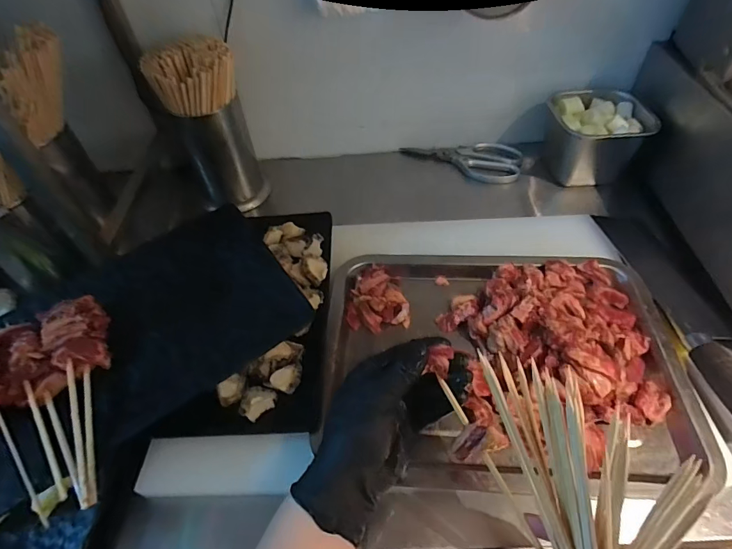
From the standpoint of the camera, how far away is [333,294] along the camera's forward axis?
1.567 ft

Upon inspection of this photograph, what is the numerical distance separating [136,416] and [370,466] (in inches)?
8.29

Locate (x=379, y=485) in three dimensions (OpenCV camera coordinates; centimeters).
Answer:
(1.1, 16.5, 32.1)

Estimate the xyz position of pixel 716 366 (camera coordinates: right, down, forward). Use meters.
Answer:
(0.336, 0.089, 0.396)

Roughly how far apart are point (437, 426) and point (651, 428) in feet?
0.640

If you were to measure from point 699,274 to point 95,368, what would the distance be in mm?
680

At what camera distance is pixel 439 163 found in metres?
0.690

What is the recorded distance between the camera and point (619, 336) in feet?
1.340

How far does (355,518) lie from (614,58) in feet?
2.341

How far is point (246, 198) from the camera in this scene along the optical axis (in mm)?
648

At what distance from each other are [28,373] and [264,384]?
0.671 feet

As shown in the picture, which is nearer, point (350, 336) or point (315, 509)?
point (315, 509)

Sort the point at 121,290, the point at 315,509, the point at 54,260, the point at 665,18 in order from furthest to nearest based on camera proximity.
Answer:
1. the point at 665,18
2. the point at 54,260
3. the point at 121,290
4. the point at 315,509

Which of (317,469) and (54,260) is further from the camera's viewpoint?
(54,260)

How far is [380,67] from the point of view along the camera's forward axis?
0.667m

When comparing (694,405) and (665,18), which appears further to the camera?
(665,18)

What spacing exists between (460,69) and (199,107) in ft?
1.388

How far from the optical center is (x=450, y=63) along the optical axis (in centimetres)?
68.1

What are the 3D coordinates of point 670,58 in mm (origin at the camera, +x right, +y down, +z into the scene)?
(435, -308, 588)

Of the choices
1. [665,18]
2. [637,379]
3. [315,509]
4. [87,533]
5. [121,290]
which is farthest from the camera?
[665,18]

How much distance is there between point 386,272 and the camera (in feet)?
1.683

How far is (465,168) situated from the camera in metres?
0.669

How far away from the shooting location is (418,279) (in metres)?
0.509
